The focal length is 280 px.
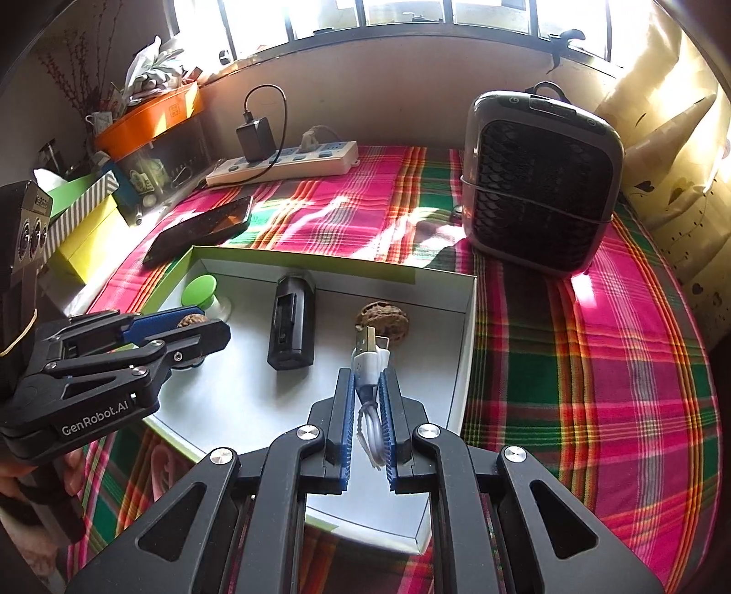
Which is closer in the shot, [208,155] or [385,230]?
[385,230]

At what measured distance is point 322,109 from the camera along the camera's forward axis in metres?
0.420

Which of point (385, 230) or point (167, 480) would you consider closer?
point (167, 480)

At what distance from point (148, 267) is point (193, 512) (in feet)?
1.149

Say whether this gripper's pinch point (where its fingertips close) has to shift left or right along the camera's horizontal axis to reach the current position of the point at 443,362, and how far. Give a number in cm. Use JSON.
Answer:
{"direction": "right", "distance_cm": 4.7}

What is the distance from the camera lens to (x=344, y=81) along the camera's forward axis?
1.212ft

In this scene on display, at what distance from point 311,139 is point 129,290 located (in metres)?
0.330

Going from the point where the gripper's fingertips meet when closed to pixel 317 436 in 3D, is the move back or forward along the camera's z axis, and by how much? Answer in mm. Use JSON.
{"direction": "back", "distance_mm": 55}

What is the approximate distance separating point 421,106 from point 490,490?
49.5 cm

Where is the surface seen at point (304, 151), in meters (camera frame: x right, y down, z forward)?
(-0.087, -0.228, 0.362)

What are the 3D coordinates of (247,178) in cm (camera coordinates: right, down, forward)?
(-18.0, -19.9, 38.0)

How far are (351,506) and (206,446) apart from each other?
0.321 feet

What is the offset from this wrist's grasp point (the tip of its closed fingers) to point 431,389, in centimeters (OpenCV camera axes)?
(3.8, 1.1, 2.3)

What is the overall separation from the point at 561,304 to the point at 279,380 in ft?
0.692

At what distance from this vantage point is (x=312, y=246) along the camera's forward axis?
252 millimetres

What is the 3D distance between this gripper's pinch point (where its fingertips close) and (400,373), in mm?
39

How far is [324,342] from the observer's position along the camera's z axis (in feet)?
0.598

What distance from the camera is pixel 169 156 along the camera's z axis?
0.418 m

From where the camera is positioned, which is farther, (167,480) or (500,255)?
(500,255)

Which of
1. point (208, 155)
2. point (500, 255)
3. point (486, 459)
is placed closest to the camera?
point (486, 459)

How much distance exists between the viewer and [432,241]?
0.768 ft

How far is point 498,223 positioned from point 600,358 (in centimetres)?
12.5

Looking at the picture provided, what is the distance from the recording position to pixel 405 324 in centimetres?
16.0

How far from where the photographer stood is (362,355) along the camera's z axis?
12.0cm

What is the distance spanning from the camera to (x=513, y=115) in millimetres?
125

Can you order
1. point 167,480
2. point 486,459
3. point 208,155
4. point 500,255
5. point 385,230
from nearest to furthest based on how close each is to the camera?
1. point 486,459
2. point 167,480
3. point 500,255
4. point 385,230
5. point 208,155

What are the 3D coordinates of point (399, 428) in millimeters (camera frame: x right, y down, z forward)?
(11, 36, 78)
